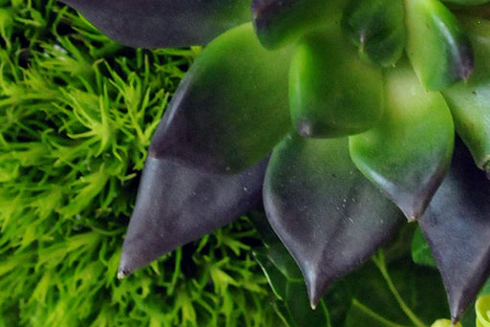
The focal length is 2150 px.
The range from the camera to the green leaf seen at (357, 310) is 32.7 centimetres.
